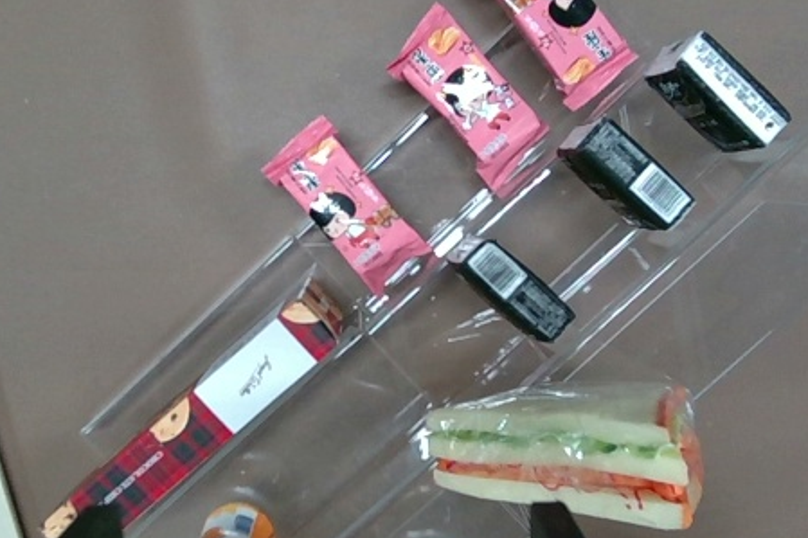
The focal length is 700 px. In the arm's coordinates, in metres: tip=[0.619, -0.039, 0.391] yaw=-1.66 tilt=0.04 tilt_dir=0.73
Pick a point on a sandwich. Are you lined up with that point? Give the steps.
Sandwich: pixel (610, 450)
Where the gripper would land: (380, 296)
Gap right in the picture ~ 0.111 m
Gap up in the picture ~ -0.048 m
Picture right, in the arm's axes = (cos(yaw), sin(yaw)) = (cos(-1.66), sin(-1.66)) = (-0.089, -0.996)
Picture up, in the arm's axes = (-sin(yaw), cos(yaw)) = (0.996, -0.089)
Move = gap right * picture right + gap up * picture up = 0.111 * (-0.089, -0.996) + (-0.048) * (0.996, -0.089) = (-0.058, -0.106) m
Goal = tip + move = (0.619, -0.039) + (-0.058, -0.106) = (0.561, -0.145) m
Distance to move = sqrt((-0.058)**2 + (-0.106)**2) = 0.121 m
Lined up (within 0.02 m)? 0.121 >= 0.02, so no
